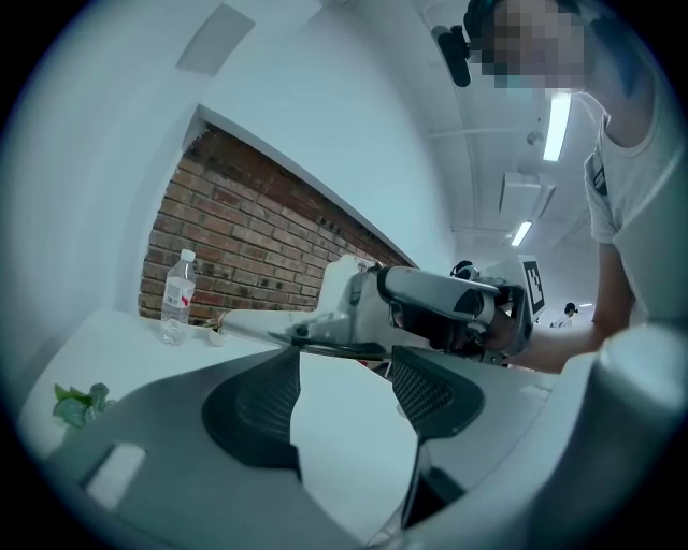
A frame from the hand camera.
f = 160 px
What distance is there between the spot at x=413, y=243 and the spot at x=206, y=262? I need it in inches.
64 inches
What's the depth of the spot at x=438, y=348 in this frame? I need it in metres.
0.14 metres
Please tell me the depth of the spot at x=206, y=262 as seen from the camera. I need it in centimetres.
51 centimetres
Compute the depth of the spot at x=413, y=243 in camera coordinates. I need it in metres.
1.56 metres
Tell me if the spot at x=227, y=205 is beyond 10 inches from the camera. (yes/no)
yes
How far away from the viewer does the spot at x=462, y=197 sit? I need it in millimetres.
2533 millimetres
